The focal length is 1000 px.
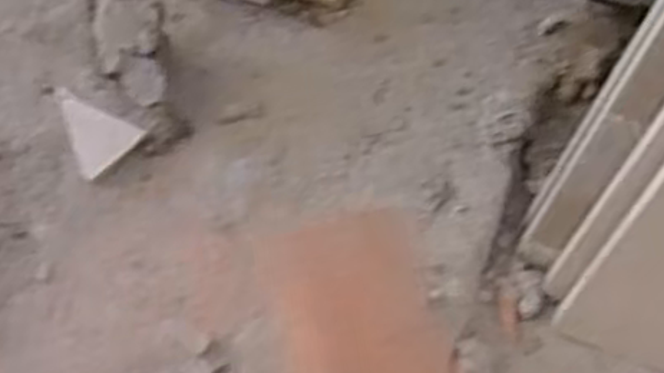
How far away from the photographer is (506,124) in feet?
1.72

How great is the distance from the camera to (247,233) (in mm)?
504

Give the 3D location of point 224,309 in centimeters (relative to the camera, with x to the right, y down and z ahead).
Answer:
(-5.3, 6.0, 48.9)

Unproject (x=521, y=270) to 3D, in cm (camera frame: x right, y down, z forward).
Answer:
(9.4, 4.2, 52.0)

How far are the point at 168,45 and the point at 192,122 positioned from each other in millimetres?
42

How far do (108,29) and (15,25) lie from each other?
61 mm

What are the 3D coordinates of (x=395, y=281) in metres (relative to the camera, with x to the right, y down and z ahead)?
(0.030, 0.047, 0.500)

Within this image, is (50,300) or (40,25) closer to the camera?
(50,300)

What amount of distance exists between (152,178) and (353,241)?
0.11 m

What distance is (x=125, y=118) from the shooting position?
1.682ft

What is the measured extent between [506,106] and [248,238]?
0.15 m

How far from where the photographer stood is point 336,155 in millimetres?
523

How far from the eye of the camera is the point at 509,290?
1.694 ft

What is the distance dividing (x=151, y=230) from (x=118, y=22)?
111mm

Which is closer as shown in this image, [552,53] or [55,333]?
[55,333]

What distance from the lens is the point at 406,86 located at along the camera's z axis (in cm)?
53.8

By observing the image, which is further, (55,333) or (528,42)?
(528,42)

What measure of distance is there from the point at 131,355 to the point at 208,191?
0.09 meters

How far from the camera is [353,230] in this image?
50.9 cm

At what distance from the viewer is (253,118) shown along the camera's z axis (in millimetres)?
525

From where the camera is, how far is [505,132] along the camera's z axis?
52.3 cm
